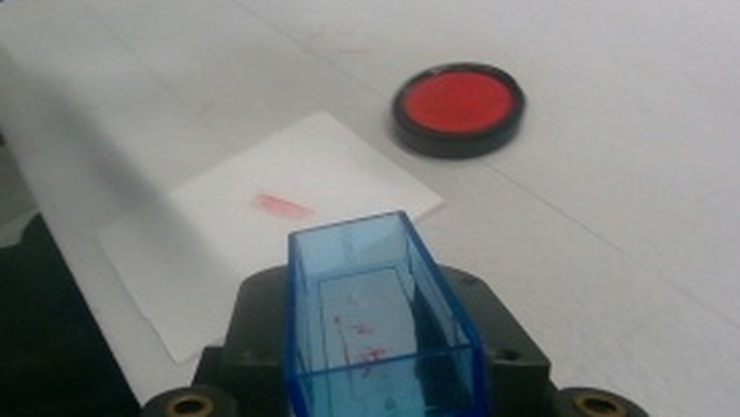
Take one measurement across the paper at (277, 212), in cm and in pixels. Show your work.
True size ≈ 14.5 cm
Opposite edges: (135, 300), (375, 152)
Apparent size = √((375 - 135)² + (300 - 152)²) = 282 px
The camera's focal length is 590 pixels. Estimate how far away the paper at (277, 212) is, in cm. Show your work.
Depth = focal length × true size / apparent size = 590 × 14.5 / 282 = 30.3 cm
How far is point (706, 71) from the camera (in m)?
0.313
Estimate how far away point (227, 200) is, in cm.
30.6
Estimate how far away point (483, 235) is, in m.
0.265
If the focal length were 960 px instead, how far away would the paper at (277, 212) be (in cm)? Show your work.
Depth = focal length × true size / apparent size = 960 × 14.5 / 282 = 49.4 cm
